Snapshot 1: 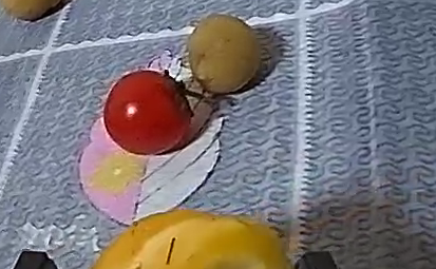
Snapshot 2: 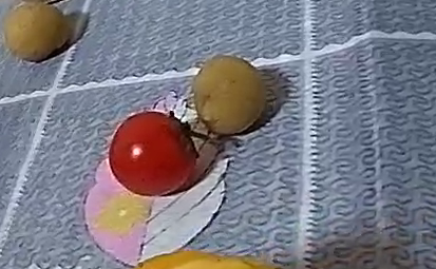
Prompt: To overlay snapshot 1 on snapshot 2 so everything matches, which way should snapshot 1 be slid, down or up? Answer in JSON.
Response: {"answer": "down"}

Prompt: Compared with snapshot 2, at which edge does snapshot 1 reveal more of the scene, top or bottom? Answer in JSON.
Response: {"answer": "bottom"}

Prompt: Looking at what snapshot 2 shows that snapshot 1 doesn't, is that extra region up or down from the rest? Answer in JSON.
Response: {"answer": "up"}

